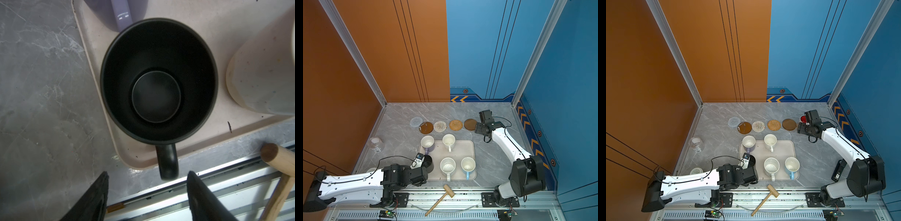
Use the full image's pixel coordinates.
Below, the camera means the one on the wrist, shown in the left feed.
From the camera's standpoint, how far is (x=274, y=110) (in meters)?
0.12

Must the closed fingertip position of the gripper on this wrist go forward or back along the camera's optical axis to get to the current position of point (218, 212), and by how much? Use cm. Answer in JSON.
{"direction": "back", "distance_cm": 3.6}

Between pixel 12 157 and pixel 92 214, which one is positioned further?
pixel 12 157

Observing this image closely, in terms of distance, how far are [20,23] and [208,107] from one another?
11.86 inches

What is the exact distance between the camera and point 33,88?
19.7cm

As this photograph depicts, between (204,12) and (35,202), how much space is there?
370 mm

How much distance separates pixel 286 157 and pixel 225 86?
0.334 feet

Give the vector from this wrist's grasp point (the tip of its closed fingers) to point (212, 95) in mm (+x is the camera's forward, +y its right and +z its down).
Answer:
(-10, 45, -59)

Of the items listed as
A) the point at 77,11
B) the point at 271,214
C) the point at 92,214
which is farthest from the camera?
the point at 77,11

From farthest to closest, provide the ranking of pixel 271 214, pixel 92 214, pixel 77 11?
pixel 77 11 → pixel 271 214 → pixel 92 214

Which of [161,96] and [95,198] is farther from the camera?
[161,96]

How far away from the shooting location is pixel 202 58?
9.1cm

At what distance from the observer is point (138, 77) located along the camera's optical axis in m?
0.17

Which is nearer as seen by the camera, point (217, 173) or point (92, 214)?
point (92, 214)

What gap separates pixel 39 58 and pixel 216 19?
0.899 ft

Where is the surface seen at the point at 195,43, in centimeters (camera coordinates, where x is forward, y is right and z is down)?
(8.9, 3.5, -4.5)

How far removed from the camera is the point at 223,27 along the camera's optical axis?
17.3 cm

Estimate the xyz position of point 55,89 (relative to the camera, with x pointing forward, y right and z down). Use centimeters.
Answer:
(19.4, -14.3, -3.0)

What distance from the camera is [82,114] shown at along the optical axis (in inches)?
7.51

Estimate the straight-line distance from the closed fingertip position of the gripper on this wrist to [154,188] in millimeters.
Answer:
106

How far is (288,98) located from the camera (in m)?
0.10

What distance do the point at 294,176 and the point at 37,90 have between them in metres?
0.37

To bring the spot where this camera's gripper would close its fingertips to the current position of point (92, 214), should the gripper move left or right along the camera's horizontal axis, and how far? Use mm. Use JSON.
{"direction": "left", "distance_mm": 30}

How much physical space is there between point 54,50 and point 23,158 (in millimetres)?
166

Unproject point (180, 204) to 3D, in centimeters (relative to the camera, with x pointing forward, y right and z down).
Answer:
(17.9, 4.7, 12.5)

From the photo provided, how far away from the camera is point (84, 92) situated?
0.19 m

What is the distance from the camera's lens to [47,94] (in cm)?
19.5
